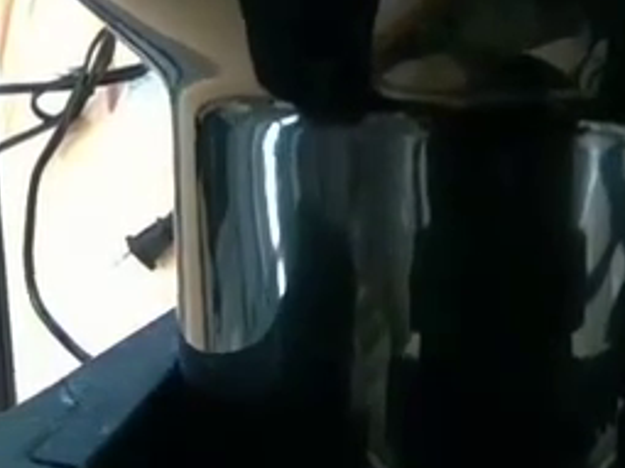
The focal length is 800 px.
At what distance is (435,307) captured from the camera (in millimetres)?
69

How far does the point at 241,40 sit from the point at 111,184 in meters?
0.441

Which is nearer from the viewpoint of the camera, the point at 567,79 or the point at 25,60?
the point at 567,79

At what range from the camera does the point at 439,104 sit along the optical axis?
0.065 m

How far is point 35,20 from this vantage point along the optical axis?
1.828 feet

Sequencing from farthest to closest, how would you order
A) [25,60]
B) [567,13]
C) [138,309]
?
1. [25,60]
2. [138,309]
3. [567,13]

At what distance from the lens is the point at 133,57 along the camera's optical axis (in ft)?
1.644

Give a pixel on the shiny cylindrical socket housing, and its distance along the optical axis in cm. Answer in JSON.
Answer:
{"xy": [234, 275], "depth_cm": 7.6}

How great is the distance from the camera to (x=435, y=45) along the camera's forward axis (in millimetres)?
63

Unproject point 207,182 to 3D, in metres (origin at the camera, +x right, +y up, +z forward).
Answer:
(-0.010, 0.005, 0.077)

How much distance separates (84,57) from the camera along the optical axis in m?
0.527

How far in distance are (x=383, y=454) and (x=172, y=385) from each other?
2.2 centimetres

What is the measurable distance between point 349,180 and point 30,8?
55.6cm

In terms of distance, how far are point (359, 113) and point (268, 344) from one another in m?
0.023

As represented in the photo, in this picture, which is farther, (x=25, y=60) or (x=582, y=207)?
(x=25, y=60)

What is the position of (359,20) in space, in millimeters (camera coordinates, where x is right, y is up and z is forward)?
(4, 17, 63)

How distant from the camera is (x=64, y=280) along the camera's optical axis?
494mm

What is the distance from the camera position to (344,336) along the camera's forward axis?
7.2 cm
